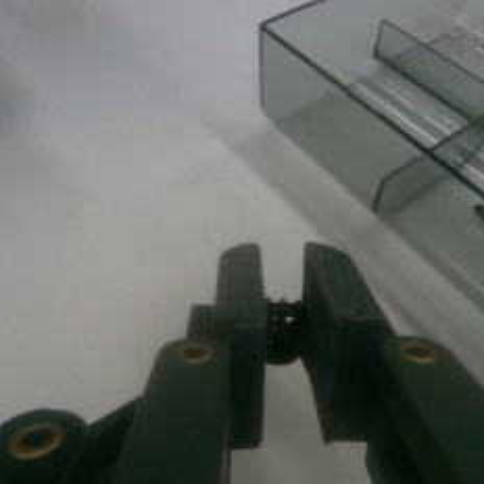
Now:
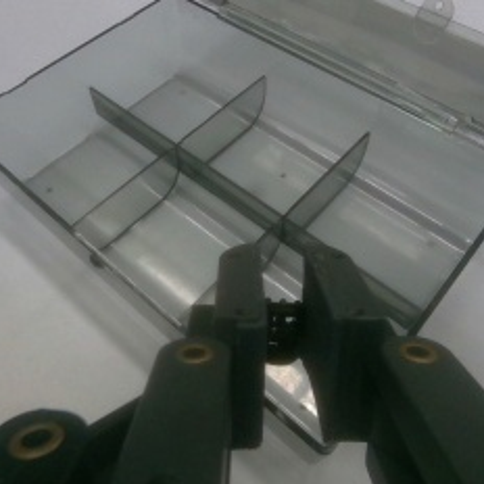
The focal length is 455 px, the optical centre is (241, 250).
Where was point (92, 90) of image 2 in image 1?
[385, 24]
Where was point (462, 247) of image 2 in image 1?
out of view
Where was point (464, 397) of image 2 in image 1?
on the gripper
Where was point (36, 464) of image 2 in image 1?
on the gripper
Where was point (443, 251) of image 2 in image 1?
out of view
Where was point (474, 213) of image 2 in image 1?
out of view
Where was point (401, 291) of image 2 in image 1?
out of view
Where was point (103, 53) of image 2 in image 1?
out of view
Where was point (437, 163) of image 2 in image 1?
out of view
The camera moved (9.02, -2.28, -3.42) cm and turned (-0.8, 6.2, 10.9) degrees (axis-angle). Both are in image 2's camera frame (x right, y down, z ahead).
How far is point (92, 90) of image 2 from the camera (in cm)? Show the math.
In image 1: (385, 24)
Lens distortion: small
Without the rotation = (385, 24) rotated by (0.8, -6.2, -10.9) degrees = (289, 3)
Disparity in x = 289 - 92 = 197 px
Pixels from centre = 289 - 241 = 48 px
Depth = (focal length × move right - pixels from centre × move ahead) / disparity = (455 × 9.02 - 48 × (-3.42)) / 197 = (4104.1 - (-164.16)) / 197 = 4268.26 / 197 = 21.7 cm
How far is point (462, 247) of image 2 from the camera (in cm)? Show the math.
In image 1: out of view, so can't triangulate
Depth ≈ 19.2 cm
